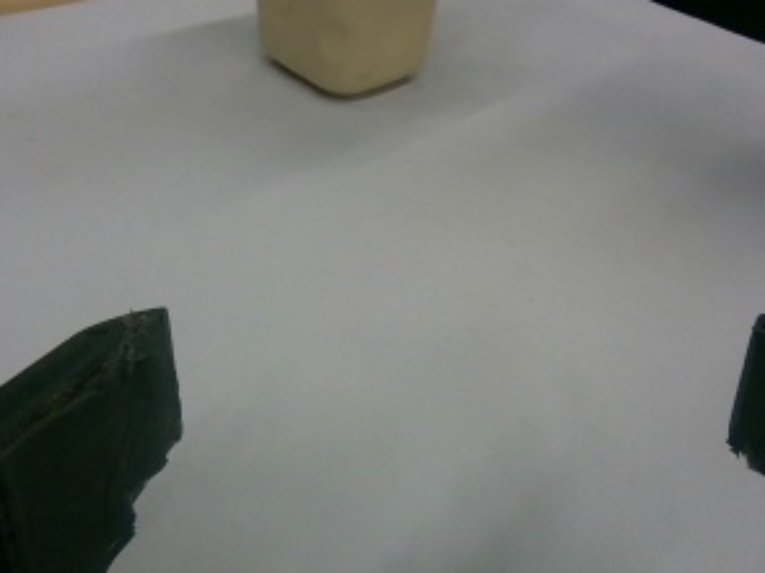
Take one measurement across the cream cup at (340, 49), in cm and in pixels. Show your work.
Real span ≈ 9.6 cm
Edges: (263, 49), (429, 49)
Span in pixels = 429 - 263 = 166 px
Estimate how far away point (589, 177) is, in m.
0.302
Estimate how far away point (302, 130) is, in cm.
29.2
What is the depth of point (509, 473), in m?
0.177
